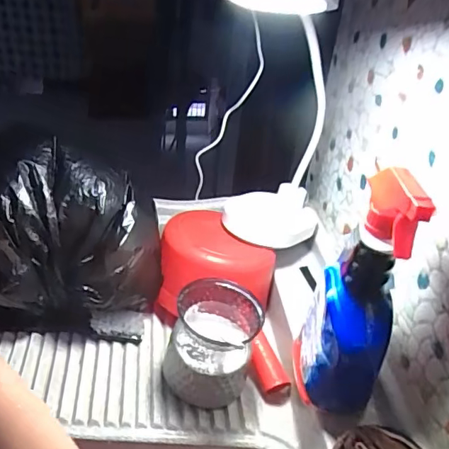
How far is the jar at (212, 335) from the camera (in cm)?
59.8
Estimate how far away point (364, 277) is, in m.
0.43
